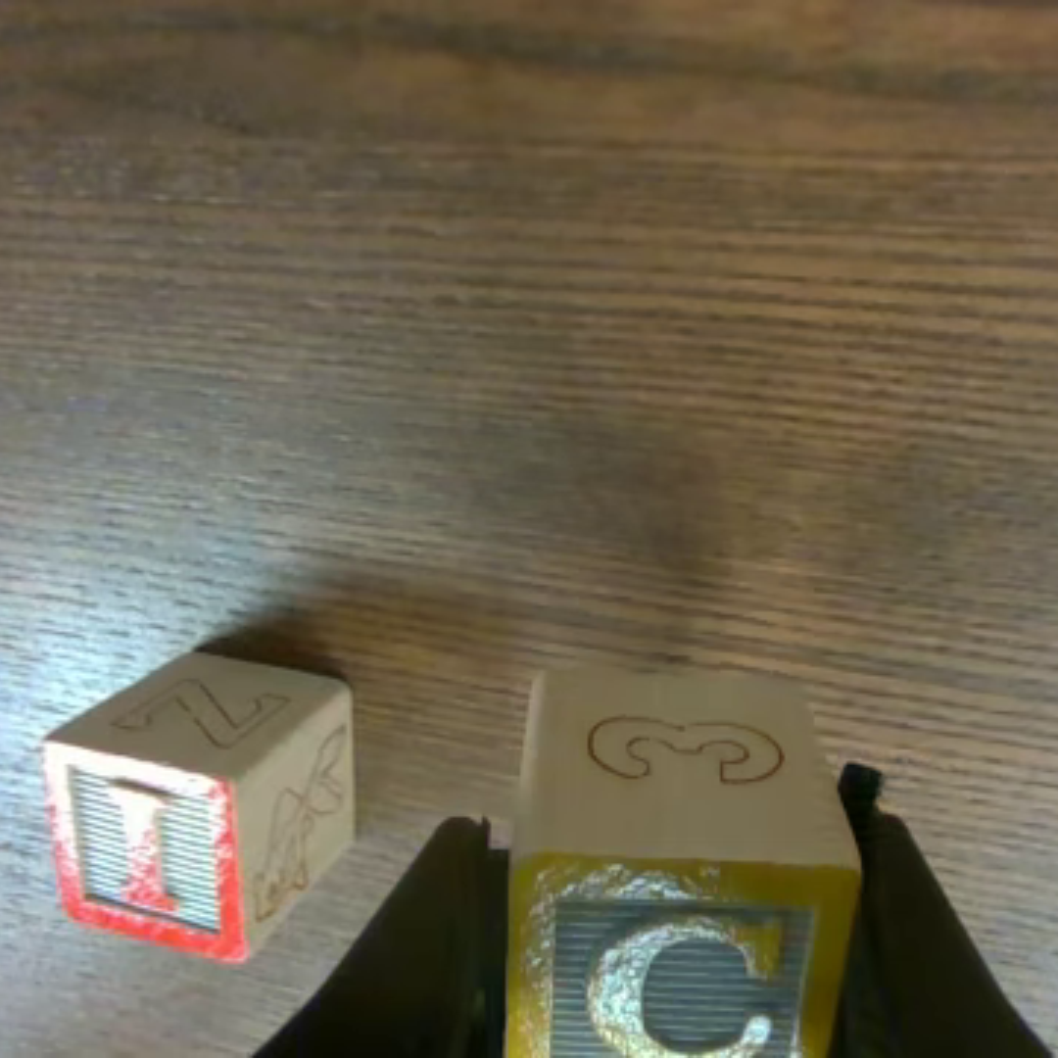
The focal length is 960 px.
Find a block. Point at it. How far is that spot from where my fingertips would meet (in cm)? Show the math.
Where the fingertips would meet: at (615, 876), depth ≈ 9.5 cm
Block: at (198, 774), depth ≈ 12.2 cm
Ahead = object depth - fingertip depth = 12.2 - 9.5 = 2.7 cm
Right of the fingertips ≈ -5.4 cm
Down from the fingertips ≈ -0.3 cm
Straight-line distance = √(ahead² + right² + down²) = √(2.7² + (-5.4)² + (-0.3)²) = 6.0 cm
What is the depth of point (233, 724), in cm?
13.3
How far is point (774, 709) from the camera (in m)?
0.102
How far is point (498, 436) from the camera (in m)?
0.132
